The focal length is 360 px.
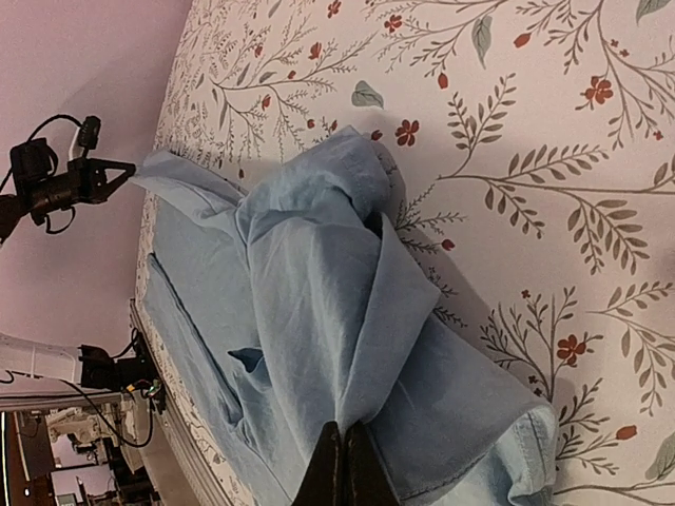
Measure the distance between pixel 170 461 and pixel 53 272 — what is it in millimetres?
477

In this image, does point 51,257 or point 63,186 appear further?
point 51,257

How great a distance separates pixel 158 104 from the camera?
63.6 cm

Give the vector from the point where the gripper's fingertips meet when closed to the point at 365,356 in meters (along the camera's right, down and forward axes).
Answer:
(0.007, -0.017, 0.024)

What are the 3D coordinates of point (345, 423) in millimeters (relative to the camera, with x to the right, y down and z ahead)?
(2, 46, 89)

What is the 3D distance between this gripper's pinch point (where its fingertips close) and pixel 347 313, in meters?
0.052

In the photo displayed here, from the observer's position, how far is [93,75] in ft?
1.760

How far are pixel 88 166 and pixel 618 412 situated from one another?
656 mm

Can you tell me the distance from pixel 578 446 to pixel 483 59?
0.194m

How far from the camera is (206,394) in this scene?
0.404 metres

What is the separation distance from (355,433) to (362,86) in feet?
0.682

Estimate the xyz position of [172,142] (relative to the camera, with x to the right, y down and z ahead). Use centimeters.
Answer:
(-27.5, -17.8, 53.1)

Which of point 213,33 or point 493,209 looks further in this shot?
point 213,33

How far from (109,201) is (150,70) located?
0.287 m

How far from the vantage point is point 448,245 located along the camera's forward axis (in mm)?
177

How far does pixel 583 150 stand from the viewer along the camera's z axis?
126 mm

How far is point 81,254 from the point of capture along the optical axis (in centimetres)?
65.3

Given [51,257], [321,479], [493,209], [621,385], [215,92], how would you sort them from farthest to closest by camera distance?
[51,257] → [215,92] → [493,209] → [621,385] → [321,479]

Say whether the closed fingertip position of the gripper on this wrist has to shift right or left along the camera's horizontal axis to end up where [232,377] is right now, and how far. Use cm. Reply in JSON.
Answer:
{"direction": "left", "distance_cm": 11.1}

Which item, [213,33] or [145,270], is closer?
[213,33]

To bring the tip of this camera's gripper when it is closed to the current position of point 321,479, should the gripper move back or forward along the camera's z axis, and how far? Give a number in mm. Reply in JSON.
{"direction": "back", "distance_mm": 29}

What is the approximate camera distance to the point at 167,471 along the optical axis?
25.33 inches

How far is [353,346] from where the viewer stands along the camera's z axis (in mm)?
126

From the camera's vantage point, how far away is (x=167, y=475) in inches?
25.35

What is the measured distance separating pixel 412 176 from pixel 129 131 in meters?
0.667

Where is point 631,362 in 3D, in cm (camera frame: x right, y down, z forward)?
(11.9, 4.5, 10.8)

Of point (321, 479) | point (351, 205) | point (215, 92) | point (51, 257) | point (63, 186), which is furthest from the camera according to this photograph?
point (51, 257)
